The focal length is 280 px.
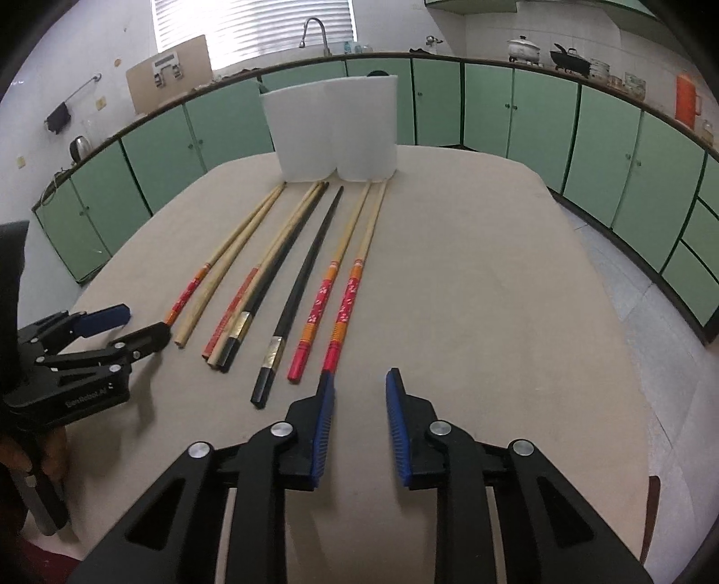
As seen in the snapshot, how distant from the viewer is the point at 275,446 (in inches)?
2.71

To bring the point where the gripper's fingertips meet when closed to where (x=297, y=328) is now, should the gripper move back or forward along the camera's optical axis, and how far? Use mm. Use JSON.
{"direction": "forward", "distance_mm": 31}

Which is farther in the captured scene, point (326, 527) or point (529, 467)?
point (326, 527)

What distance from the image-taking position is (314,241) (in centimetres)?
21.5

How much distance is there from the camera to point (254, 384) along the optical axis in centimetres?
13.7

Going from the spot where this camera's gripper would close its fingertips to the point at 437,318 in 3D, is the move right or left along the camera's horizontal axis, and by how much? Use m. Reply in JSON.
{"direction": "right", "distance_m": 0.044}

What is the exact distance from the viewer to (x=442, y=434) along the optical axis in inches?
2.91

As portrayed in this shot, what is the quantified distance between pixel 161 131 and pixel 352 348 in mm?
1706

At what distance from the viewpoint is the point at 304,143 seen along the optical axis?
0.892ft

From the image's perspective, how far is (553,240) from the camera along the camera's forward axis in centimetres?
19.3

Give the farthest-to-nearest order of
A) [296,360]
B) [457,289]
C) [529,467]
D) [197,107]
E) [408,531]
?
1. [197,107]
2. [457,289]
3. [296,360]
4. [408,531]
5. [529,467]

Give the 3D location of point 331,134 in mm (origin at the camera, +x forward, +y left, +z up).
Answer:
(262, 31, 189)

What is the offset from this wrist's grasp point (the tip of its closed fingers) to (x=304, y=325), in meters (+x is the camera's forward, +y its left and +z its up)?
(0.032, 0.034, 0.025)

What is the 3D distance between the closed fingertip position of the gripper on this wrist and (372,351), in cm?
2.0

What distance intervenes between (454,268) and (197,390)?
0.595 feet

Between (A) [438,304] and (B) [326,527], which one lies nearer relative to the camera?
(B) [326,527]

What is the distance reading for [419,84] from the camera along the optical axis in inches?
53.62

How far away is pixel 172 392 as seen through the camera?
0.135 metres

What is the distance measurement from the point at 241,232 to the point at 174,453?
207 millimetres

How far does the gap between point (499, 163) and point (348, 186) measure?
23.1 cm

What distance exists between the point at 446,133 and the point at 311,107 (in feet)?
6.415

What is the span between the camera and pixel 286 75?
1.082 metres

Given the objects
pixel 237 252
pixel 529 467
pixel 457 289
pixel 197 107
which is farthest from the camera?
pixel 197 107

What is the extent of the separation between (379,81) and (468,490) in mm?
296

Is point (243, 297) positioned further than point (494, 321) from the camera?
Yes

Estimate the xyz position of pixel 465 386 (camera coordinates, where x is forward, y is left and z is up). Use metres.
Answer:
(0.123, -0.052, -0.039)

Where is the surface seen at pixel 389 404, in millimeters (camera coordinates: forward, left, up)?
(104, -12, -39)
